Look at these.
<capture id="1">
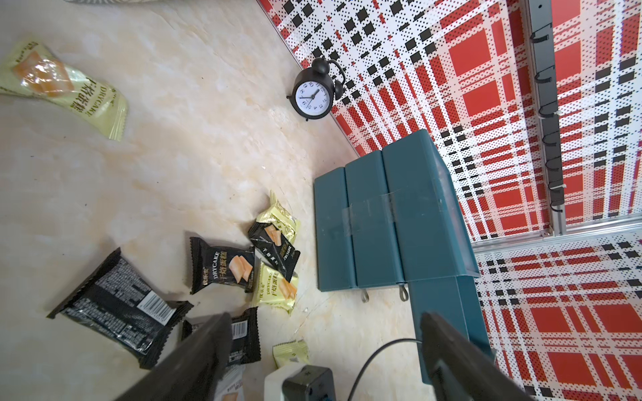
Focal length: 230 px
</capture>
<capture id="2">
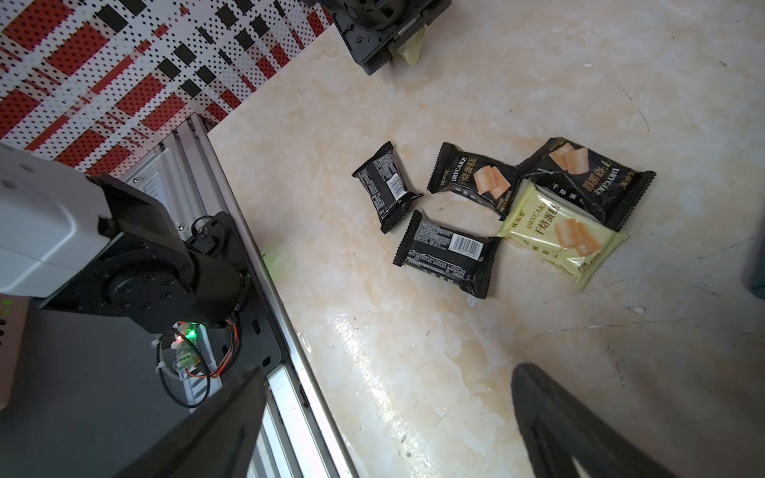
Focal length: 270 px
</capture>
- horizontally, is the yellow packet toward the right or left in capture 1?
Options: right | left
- left
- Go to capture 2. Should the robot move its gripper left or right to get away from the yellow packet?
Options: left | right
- left
